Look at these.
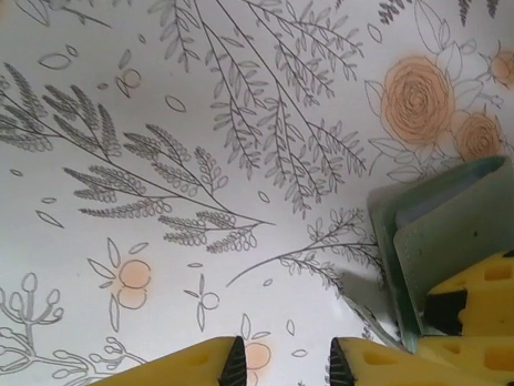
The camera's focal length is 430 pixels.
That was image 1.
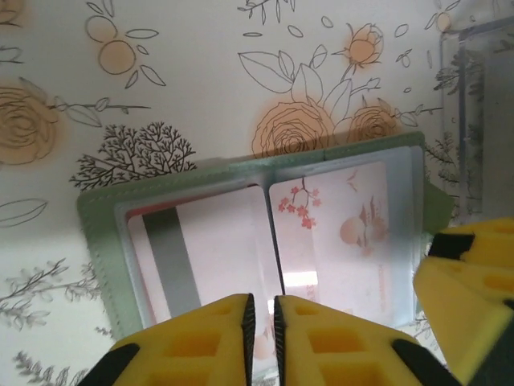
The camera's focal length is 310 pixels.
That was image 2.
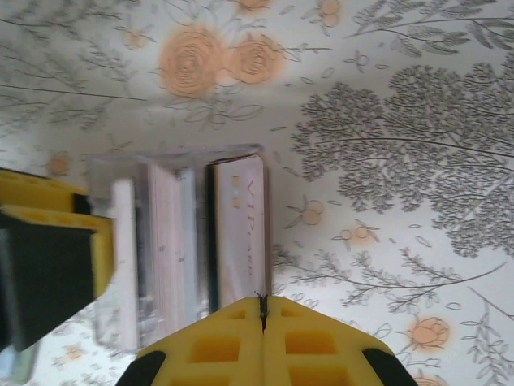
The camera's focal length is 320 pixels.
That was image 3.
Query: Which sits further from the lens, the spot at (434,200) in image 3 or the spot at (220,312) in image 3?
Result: The spot at (434,200) in image 3, by depth.
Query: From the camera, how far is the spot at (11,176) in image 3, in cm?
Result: Roughly 17.0cm from the viewpoint.
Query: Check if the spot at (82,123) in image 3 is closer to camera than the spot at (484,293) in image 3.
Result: no
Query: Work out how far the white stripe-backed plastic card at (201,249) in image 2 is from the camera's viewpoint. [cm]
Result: 12.8cm.
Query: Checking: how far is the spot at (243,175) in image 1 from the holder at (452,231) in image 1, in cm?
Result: They're about 9.1cm apart.
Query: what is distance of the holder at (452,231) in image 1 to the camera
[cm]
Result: It's roughly 17.7cm from the lens.
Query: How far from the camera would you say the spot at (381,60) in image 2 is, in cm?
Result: About 14.6cm.
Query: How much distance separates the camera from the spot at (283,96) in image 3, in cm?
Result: 18.8cm.
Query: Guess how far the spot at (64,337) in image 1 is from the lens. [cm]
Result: I'd estimate 14.7cm.
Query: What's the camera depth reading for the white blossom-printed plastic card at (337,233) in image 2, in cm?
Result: It's about 14.1cm away.
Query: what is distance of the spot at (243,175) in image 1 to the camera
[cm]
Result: Roughly 16.5cm.
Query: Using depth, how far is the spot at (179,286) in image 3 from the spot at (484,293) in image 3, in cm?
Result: The distance is about 16.1cm.
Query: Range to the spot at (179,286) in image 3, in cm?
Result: 14.3cm or so.
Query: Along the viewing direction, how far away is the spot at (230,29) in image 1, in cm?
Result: It's 16.0cm away.
